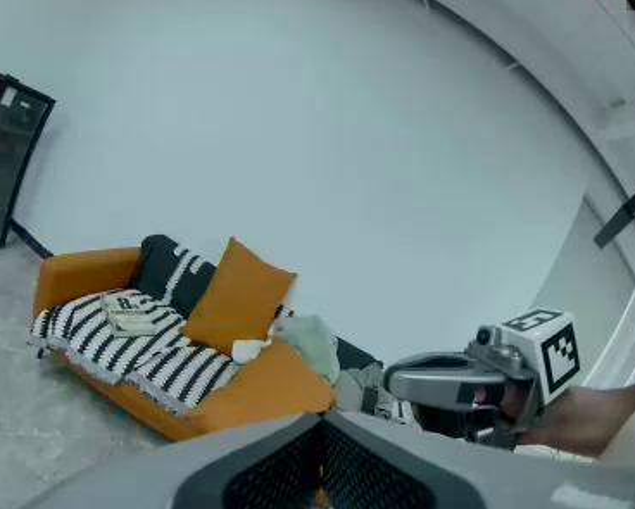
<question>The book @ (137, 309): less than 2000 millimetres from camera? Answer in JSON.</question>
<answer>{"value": true}</answer>
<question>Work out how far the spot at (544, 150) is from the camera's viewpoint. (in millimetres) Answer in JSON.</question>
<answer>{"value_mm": 1401}</answer>
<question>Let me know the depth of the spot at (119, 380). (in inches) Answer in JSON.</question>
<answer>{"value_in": 28.6}</answer>
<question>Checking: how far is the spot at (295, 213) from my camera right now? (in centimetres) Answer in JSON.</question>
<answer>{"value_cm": 141.5}</answer>
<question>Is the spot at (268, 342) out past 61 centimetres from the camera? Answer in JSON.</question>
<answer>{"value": true}</answer>
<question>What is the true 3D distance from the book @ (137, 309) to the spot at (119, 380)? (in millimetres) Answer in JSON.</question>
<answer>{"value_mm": 361}</answer>
